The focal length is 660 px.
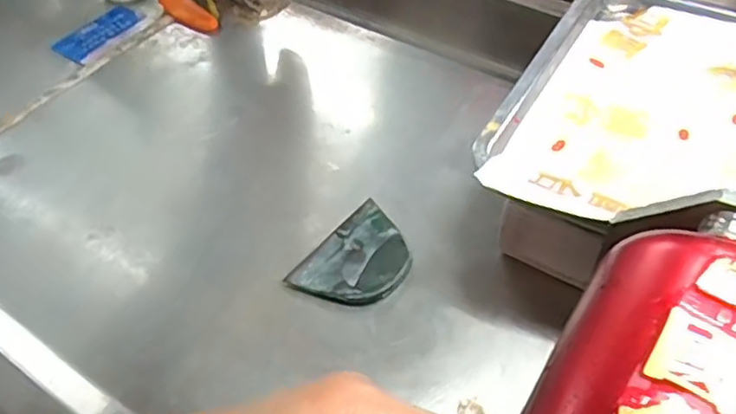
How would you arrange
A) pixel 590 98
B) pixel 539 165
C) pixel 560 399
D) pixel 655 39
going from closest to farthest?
pixel 560 399
pixel 539 165
pixel 590 98
pixel 655 39

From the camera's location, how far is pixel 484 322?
0.400m

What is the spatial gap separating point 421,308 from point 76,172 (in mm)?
285

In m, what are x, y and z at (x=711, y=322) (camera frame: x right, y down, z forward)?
(0.118, 0.040, 0.228)

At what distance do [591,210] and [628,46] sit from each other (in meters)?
0.182

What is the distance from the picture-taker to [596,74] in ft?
1.544

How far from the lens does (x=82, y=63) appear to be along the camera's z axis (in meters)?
0.594

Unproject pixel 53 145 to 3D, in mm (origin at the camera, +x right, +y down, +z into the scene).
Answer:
(-249, -49, 525)

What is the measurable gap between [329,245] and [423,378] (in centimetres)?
10.5

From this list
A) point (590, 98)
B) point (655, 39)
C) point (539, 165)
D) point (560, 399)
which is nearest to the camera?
point (560, 399)

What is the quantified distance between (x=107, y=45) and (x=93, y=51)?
1.4cm

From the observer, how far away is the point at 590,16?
517mm

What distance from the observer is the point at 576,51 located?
0.484 m

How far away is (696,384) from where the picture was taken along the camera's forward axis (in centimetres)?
21.8

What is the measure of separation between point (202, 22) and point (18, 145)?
20.3cm

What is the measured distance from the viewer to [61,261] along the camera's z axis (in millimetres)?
450

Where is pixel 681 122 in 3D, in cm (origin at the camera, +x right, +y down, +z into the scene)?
(20.7, -5.6, 43.8)

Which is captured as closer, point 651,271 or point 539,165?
point 651,271

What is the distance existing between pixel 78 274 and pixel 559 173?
0.320 m

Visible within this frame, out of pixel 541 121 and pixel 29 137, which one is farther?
pixel 29 137

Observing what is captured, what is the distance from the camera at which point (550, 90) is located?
1.486 feet

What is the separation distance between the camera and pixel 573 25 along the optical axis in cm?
49.3

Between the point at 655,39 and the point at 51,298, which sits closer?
the point at 51,298
